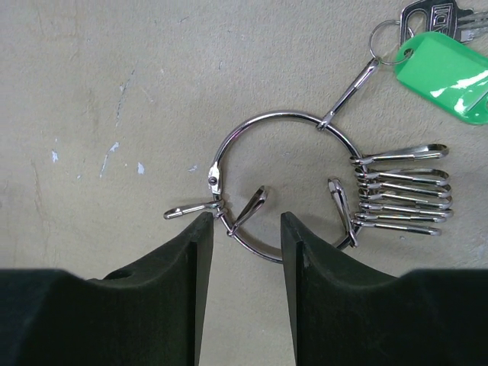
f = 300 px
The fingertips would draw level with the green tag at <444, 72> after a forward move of 1 inch.
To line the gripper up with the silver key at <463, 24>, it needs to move 3 inches right.
